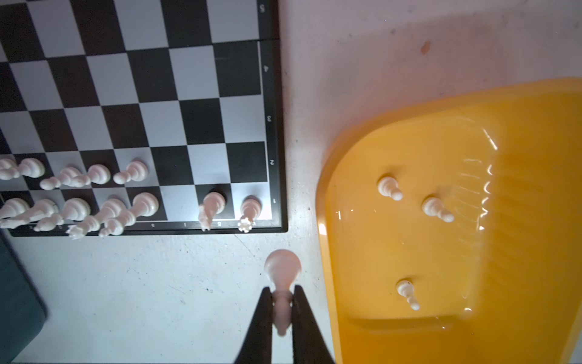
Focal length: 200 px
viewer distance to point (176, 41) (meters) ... 0.142
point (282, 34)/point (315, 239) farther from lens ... point (315, 239)
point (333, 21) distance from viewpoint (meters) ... 0.146
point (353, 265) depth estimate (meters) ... 0.204
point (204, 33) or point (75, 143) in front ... point (204, 33)
